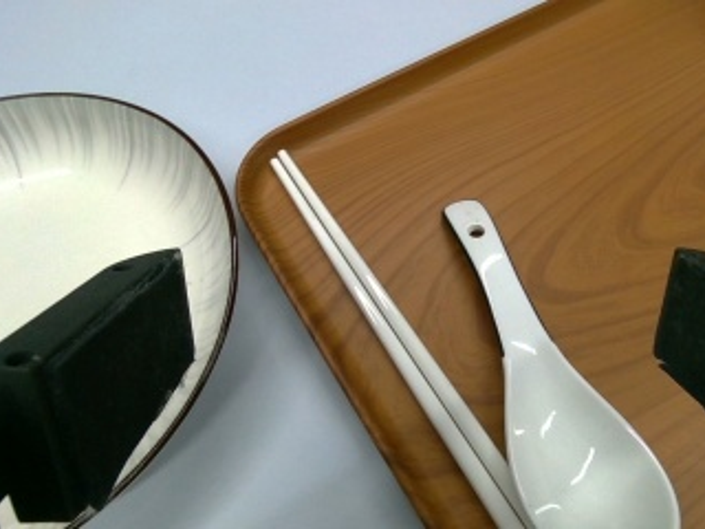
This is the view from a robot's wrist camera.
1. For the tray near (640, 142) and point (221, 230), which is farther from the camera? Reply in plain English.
Ranking the tray near (640, 142) and point (221, 230) by depth, the farther comes out as the tray near (640, 142).
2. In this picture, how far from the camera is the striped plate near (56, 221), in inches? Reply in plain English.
The striped plate near (56, 221) appears at a camera distance of 8.2 in.
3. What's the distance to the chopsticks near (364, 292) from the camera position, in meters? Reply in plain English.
From where the picture was taken, the chopsticks near (364, 292) is about 0.182 m away.
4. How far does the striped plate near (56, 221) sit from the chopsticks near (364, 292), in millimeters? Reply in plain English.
The Euclidean distance from the chopsticks near (364, 292) to the striped plate near (56, 221) measures 135 mm.
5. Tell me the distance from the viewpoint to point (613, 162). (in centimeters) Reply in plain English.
The distance from the camera to point (613, 162) is 19.8 cm.
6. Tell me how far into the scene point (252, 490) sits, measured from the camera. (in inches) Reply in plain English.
The z-distance from the camera to point (252, 490) is 6.3 in.
